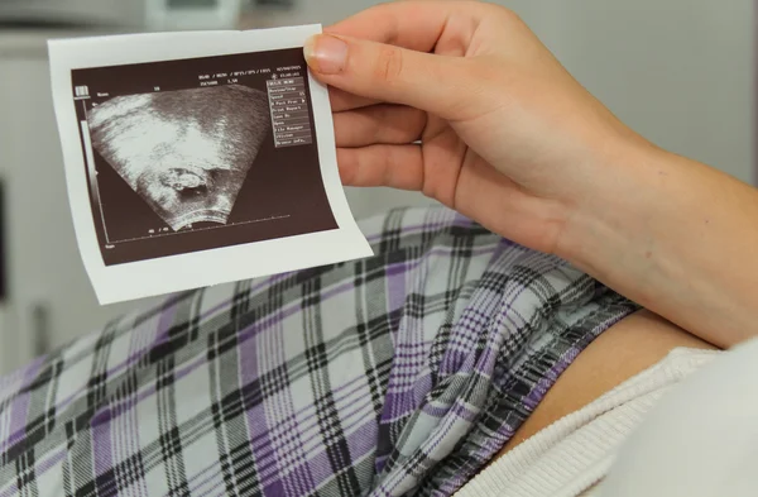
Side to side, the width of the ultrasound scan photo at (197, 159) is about 10.7 cm.
